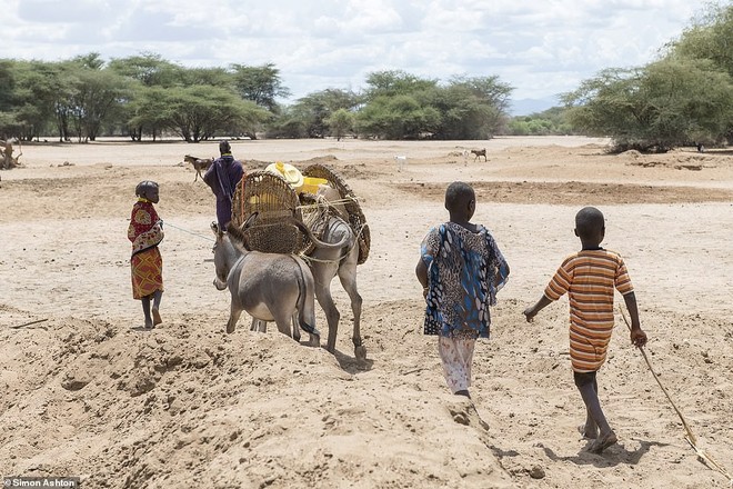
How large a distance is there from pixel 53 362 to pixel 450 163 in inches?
1203

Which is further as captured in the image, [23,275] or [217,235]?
[23,275]

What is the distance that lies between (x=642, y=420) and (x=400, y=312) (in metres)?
3.73

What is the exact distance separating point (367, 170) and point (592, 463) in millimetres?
24506

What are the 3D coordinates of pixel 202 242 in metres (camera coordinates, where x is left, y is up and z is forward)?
(2.70, 0.03, 15.28)

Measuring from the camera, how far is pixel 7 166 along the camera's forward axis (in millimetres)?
30234

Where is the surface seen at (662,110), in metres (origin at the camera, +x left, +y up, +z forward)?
(-13.18, 5.96, 41.28)

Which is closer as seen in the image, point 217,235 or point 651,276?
point 217,235

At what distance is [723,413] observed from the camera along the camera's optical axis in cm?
654

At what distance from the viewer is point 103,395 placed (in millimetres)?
6316

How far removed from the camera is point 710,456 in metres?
5.60

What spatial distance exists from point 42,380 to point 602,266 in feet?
13.8

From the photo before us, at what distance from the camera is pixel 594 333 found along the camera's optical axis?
220 inches

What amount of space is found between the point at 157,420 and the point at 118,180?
20121 mm

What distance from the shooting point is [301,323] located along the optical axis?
736 centimetres

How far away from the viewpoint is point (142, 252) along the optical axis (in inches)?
338

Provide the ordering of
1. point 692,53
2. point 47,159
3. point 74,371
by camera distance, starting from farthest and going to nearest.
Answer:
point 692,53 > point 47,159 > point 74,371

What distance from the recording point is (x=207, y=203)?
20.0 metres

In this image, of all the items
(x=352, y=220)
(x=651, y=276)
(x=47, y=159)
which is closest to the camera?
(x=352, y=220)

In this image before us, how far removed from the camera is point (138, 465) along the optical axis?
492cm

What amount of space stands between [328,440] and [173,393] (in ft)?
5.43

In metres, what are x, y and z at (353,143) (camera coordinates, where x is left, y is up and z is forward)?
(0.85, 6.71, 61.88)
